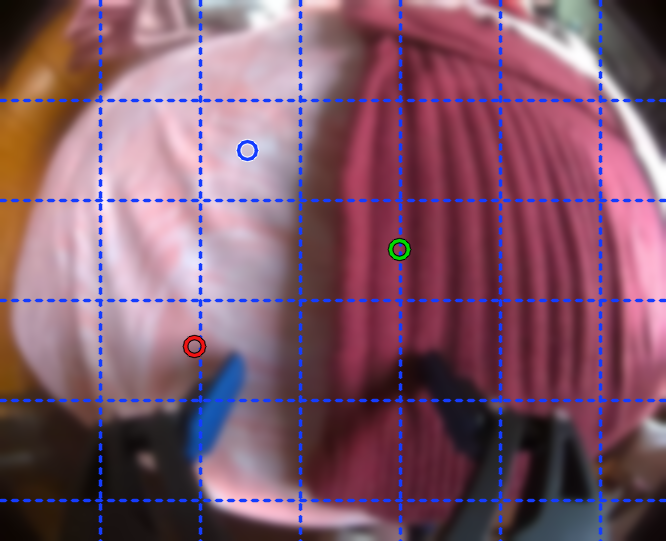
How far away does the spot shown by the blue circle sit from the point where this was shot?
152 millimeters
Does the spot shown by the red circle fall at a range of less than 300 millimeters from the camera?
Yep
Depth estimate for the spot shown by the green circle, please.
123 millimeters
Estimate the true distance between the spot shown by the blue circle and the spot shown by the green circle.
122 millimeters
